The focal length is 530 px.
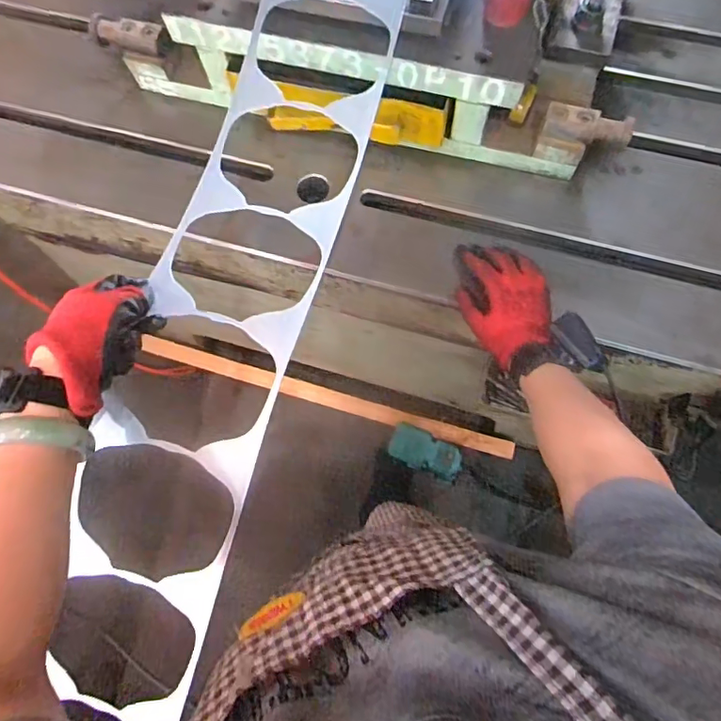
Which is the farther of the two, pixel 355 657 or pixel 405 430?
pixel 405 430

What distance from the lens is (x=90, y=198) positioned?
2.558 ft

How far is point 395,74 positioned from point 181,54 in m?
0.33

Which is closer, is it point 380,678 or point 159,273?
point 380,678

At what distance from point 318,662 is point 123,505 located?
25.7 cm

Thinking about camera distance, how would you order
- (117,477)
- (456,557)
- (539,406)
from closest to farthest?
(456,557)
(117,477)
(539,406)

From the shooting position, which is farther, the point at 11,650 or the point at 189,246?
the point at 189,246

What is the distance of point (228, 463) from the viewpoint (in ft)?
1.51

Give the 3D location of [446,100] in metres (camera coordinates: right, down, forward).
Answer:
(0.104, -0.315, 0.635)

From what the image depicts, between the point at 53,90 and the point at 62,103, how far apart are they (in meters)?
0.02

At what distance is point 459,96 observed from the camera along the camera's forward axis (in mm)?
616

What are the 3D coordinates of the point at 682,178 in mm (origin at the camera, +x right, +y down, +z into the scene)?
(429, -243, 699)

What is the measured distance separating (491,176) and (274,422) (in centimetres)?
91.4

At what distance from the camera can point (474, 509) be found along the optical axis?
4.741 ft

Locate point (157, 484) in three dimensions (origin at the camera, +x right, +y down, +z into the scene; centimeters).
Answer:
(-18.2, 11.1, 47.0)

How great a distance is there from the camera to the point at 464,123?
0.66m

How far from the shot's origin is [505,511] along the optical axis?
1410 millimetres

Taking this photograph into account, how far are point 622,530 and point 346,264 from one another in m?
0.47

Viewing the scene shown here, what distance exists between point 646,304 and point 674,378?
13.1 cm

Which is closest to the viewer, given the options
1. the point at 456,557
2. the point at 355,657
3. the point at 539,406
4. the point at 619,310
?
the point at 355,657

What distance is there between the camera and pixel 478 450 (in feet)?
4.60

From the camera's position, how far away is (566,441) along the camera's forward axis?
485 millimetres

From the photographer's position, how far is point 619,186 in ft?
2.36
